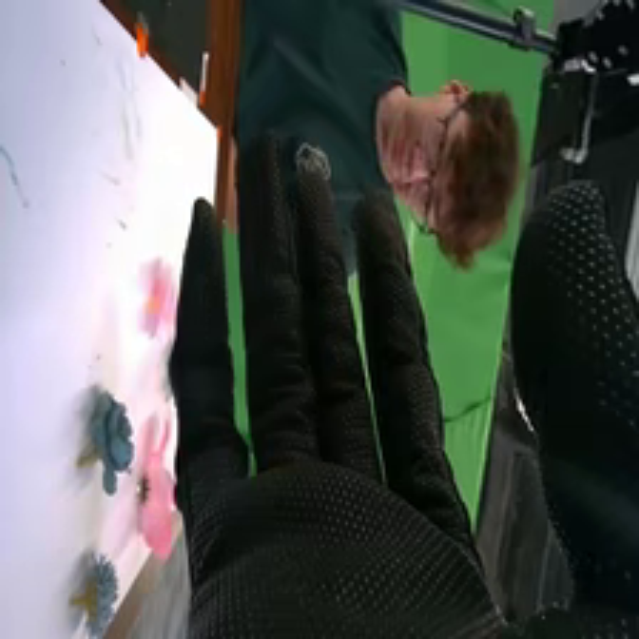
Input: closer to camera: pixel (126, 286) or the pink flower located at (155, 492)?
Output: pixel (126, 286)
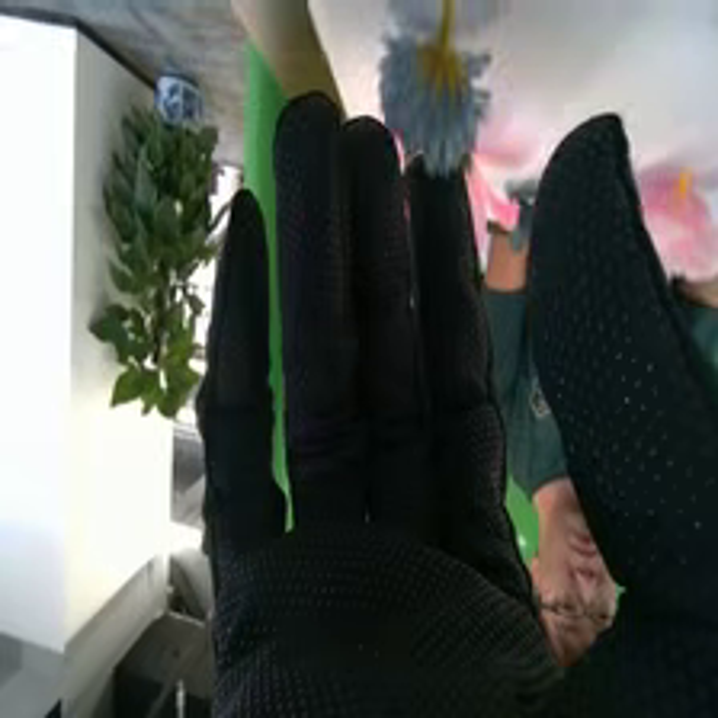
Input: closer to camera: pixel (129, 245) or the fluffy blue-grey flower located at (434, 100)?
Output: the fluffy blue-grey flower located at (434, 100)
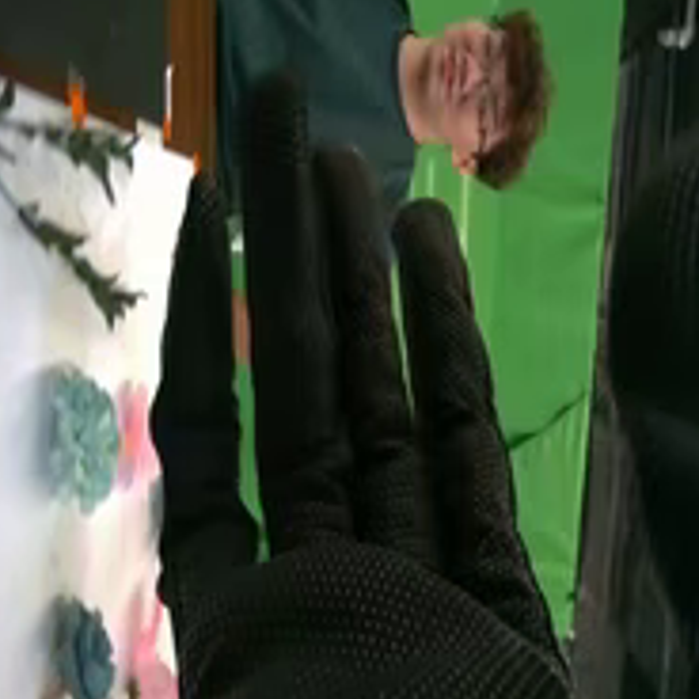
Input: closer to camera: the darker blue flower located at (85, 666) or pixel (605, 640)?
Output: the darker blue flower located at (85, 666)
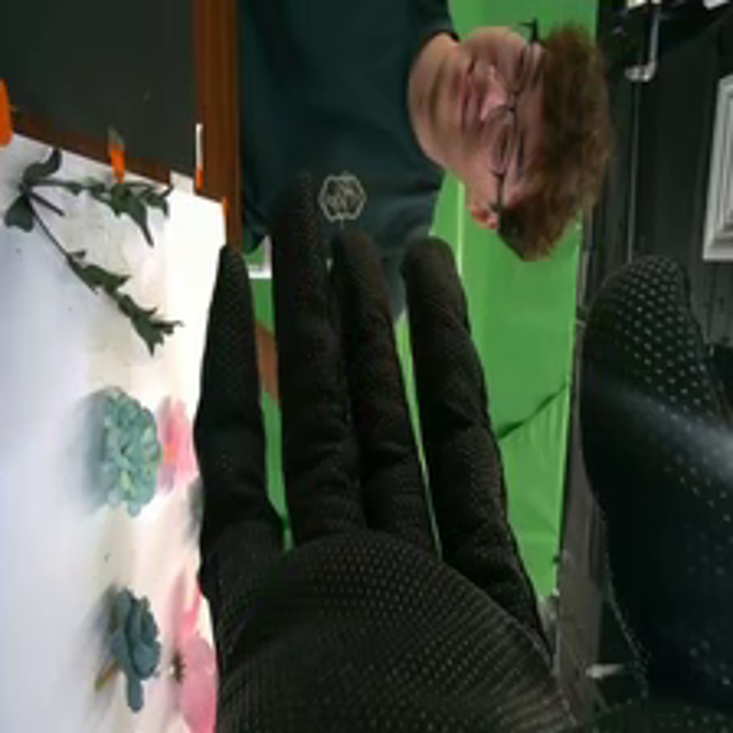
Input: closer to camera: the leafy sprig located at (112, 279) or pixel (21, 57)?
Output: pixel (21, 57)
